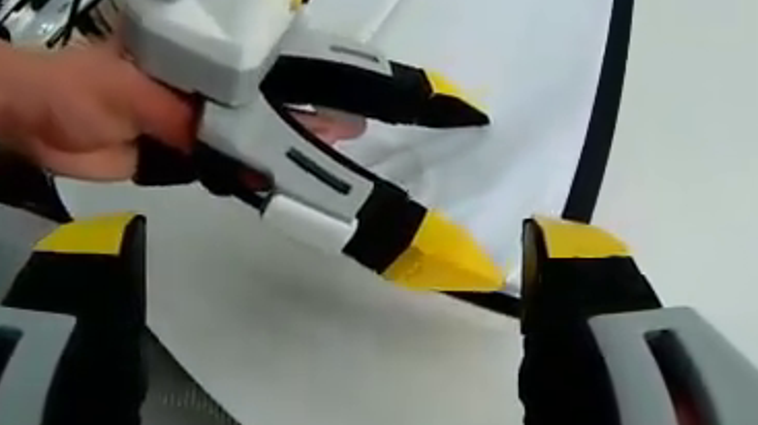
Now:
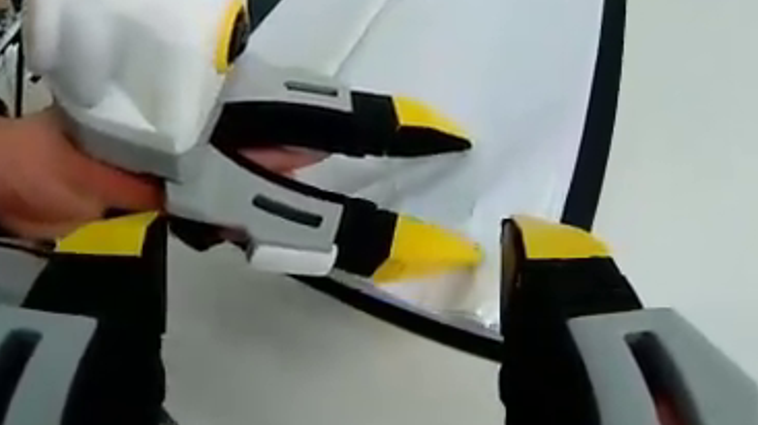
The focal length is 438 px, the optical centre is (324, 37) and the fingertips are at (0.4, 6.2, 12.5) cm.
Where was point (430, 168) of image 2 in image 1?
[454, 141]
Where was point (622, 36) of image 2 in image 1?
[628, 41]
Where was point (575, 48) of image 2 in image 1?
[583, 48]
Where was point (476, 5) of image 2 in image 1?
out of view
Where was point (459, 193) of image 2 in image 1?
[480, 166]
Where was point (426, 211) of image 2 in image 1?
[449, 185]
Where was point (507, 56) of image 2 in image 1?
[523, 48]
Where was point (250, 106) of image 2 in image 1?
[298, 61]
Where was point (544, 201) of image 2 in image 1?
[550, 191]
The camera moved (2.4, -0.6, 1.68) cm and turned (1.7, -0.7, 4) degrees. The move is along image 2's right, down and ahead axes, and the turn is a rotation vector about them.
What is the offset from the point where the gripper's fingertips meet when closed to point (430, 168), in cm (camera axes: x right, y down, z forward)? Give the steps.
In image 1: (454, 141)
Lens distortion: small
Corrected for the turn = (454, 141) rotated by (-1.7, 0.7, -4) degrees = (468, 146)
Shift in x = 468 - 430 = 38 px
Pixels from centre = 468 - 324 = 144 px
Depth = (focal length * move right - pixels from centre * move ahead) / shift = (438 * 2.4 - 144 * 1.68) / 38 = (1051.2 - 241.92) / 38 = 809.28 / 38 = 21.3 cm
Right of the camera: about 5.4 cm
Down from the camera: about 6.7 cm
From the fingertips = (right, down, depth) - fingertips = (5.4, 6.7, 21.3) - (0.4, 6.2, 12.5) = (5.0, 0.5, 8.8) cm
Would closing now pinch that exact spot? no
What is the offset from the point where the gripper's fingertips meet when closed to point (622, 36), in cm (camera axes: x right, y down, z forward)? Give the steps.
In image 1: (628, 41)
Lens distortion: too large to triangulate
Depth: about 22.1 cm
Right of the camera: about 18.1 cm
Down from the camera: about -0.1 cm
From the fingertips = (right, down, depth) - fingertips = (18.1, -0.1, 22.1) - (0.4, 6.2, 12.5) = (17.7, -6.3, 9.6) cm
Would closing now pinch that exact spot? no
